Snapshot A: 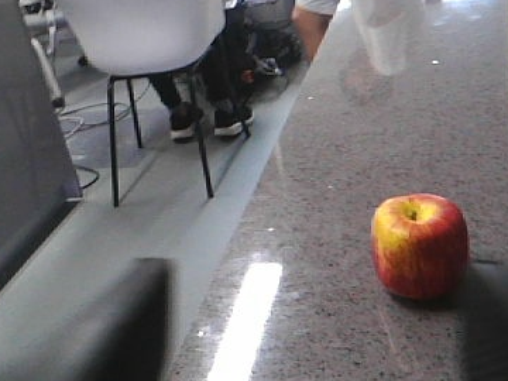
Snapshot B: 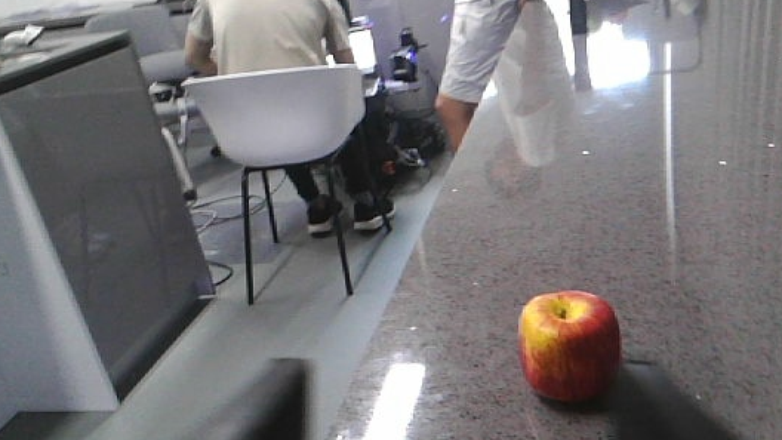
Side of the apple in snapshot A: right.
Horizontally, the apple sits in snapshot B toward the right.
